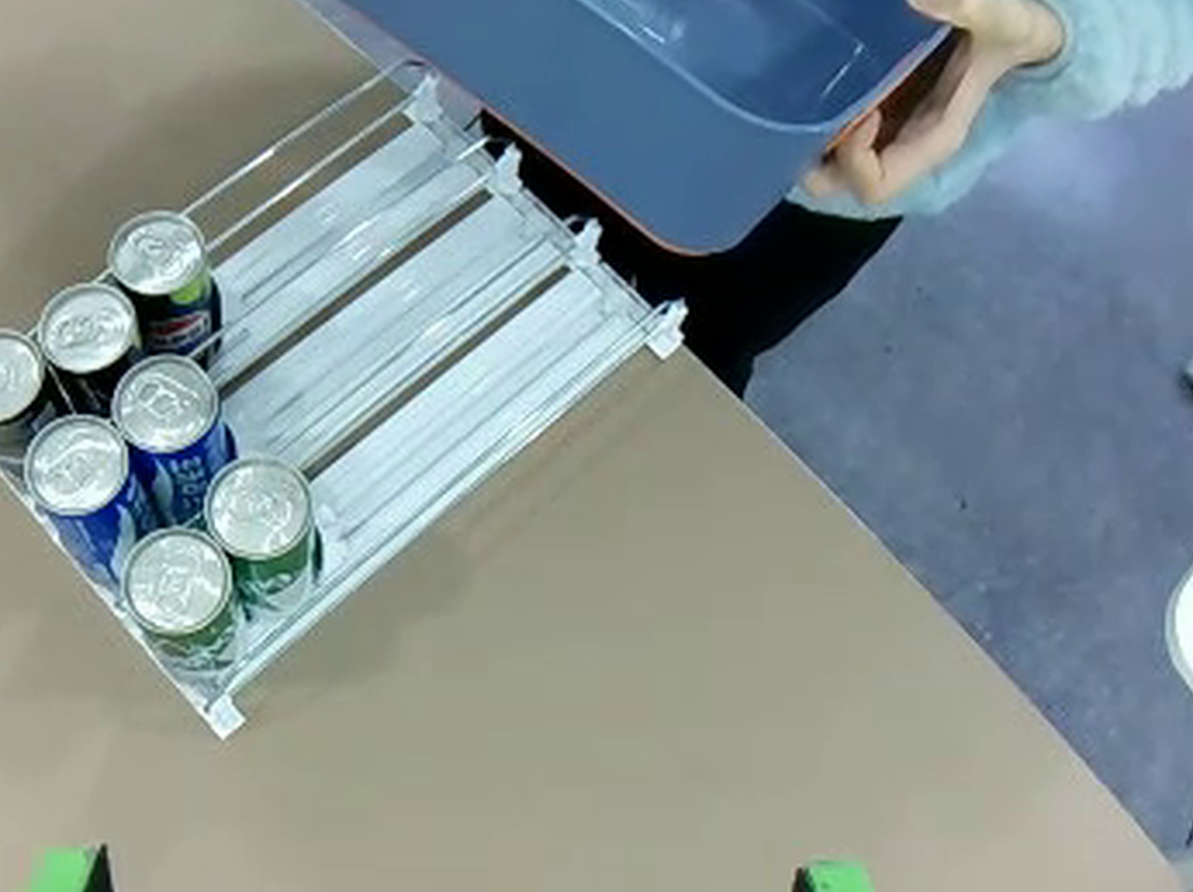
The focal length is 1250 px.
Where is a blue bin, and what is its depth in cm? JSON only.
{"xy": [682, 91], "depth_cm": 44.8}
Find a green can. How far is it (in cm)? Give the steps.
Pixel: (181, 603)
Edge pixels: (130, 613), (232, 591)
Apparent span = √((232 - 130)² + (613 - 591)²) = 104 px
Real span ≈ 4.9 cm
Depth = focal length × real span / apparent span = 1250 × 4.9 / 104 = 58.9 cm
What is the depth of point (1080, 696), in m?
1.68
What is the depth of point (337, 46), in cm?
83.3
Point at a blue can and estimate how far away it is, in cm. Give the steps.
Pixel: (174, 430)
Edge pixels: (133, 455), (220, 420)
Apparent span = √((220 - 133)² + (455 - 420)²) = 94 px
Real span ≈ 4.5 cm
Depth = focal length × real span / apparent span = 1250 × 4.5 / 94 = 59.8 cm
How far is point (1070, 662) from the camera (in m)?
1.70
